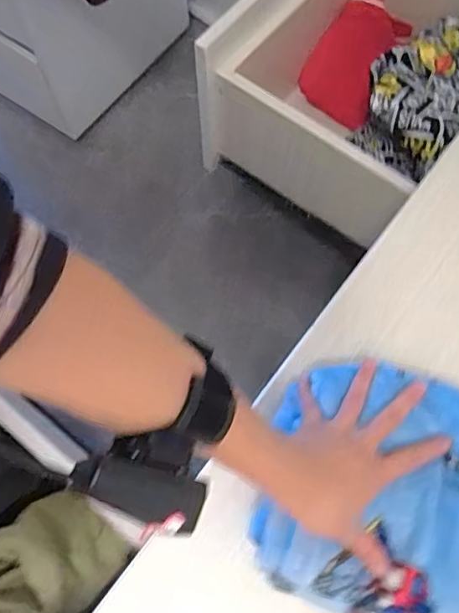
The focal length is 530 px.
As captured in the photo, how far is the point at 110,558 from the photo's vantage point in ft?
2.121

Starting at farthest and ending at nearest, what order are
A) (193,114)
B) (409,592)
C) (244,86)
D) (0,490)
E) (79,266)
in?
1. (193,114)
2. (244,86)
3. (0,490)
4. (409,592)
5. (79,266)

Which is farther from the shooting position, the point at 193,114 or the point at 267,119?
the point at 193,114

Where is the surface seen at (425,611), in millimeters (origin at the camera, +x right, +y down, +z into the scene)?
(145, 223, 394)

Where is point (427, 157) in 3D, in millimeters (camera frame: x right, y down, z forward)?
(273, -207, 714)

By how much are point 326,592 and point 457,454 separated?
0.491 ft

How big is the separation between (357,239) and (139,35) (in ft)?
2.103

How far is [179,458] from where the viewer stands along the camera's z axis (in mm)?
301

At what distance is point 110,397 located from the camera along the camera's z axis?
267mm

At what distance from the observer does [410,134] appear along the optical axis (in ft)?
2.324

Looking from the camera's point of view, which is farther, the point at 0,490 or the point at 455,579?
the point at 0,490

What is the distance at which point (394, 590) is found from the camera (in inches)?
15.74

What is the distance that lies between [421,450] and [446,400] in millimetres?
48

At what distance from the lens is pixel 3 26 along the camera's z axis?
0.877 m

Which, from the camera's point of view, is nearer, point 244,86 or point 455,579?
point 455,579

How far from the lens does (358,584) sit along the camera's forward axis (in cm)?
41.0

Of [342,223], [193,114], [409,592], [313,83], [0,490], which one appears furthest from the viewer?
[193,114]

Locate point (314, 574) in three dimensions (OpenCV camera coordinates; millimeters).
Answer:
(64, 201, 404)

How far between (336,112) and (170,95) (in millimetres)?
386

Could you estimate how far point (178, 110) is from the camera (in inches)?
45.28

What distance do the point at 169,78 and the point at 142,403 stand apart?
3.404ft

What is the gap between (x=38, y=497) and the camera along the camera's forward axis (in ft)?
2.199

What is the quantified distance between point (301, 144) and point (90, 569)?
2.052 ft
